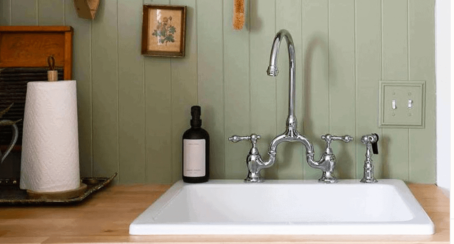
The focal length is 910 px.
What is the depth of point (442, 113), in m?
2.449
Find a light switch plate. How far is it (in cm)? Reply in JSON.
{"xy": [402, 104], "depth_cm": 248.2}
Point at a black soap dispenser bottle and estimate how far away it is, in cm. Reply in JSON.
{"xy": [196, 151], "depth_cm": 239.8}
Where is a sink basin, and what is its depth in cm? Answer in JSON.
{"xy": [285, 210], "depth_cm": 242.1}
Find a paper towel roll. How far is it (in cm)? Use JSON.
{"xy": [50, 138], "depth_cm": 226.3}
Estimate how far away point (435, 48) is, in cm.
247.6
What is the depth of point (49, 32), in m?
2.504
